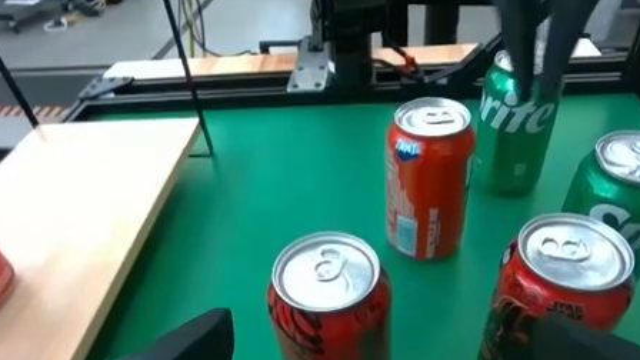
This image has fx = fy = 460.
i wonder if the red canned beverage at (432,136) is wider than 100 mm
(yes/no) No.
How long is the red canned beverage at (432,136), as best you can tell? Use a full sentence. The overall length of the red canned beverage at (432,136) works out to 127 mm.
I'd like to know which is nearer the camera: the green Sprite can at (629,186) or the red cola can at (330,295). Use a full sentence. Between the green Sprite can at (629,186) and the red cola can at (330,295), the one more in the foreground is the red cola can.
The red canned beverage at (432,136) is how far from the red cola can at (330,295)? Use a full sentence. The estimated distance from the red canned beverage at (432,136) to the red cola can at (330,295) is 152 mm.
